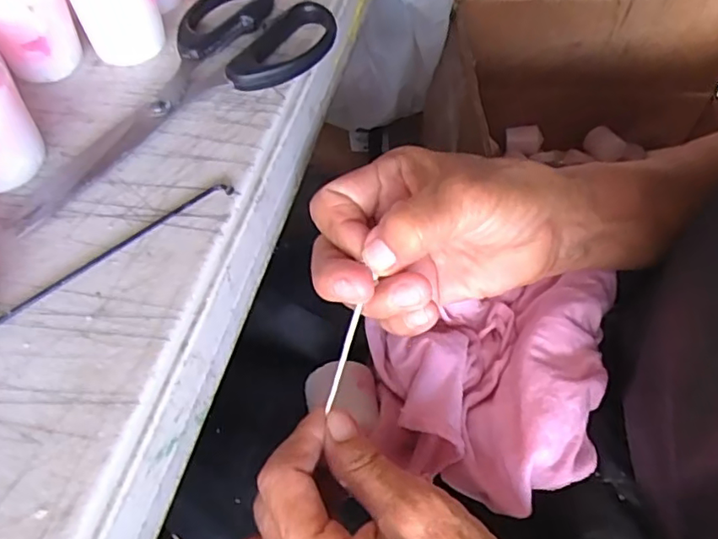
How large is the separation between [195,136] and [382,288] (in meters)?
0.105

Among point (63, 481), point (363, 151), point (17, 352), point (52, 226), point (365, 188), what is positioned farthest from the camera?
point (363, 151)

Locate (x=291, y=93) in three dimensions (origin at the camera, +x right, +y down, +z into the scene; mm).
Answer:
(-32, -83, 272)

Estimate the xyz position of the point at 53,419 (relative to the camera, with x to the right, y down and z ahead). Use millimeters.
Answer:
(-96, 47, 177)

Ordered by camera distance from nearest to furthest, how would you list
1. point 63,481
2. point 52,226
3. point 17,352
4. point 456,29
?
point 63,481 < point 17,352 < point 52,226 < point 456,29

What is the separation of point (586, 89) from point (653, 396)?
61.5 centimetres

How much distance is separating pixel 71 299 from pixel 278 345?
16.9cm

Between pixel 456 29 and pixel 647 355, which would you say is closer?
pixel 647 355

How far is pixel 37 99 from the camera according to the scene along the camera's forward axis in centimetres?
26.4

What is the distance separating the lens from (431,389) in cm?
27.7

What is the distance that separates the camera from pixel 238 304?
0.233m

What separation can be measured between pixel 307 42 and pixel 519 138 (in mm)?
541

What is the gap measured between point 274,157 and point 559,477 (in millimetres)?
194

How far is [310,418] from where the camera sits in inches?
9.16

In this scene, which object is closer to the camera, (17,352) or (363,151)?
(17,352)

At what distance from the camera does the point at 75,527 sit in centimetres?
16.0

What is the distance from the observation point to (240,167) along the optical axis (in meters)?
0.241

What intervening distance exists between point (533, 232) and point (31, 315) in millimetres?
198

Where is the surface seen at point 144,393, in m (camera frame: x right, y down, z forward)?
(-0.070, 0.040, 0.184)

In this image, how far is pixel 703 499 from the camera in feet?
0.560

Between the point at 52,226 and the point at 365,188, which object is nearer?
the point at 52,226

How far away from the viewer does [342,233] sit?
0.797 feet

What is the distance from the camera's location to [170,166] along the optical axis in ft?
0.789
